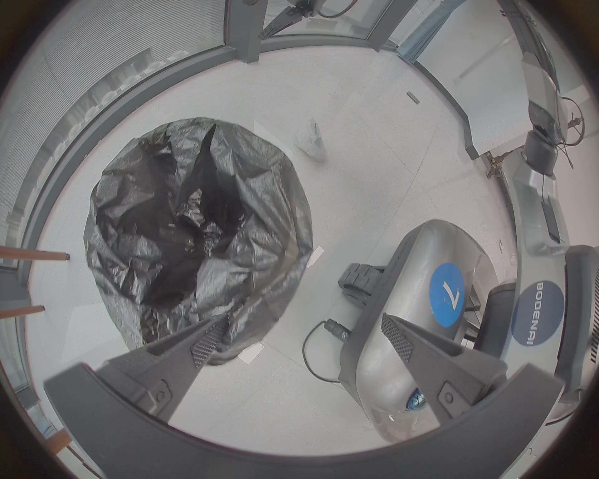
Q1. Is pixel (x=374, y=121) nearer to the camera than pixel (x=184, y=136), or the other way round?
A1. Pixel (x=184, y=136)

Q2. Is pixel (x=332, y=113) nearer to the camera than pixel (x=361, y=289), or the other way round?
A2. Pixel (x=361, y=289)

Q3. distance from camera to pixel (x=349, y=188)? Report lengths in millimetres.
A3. 461 mm

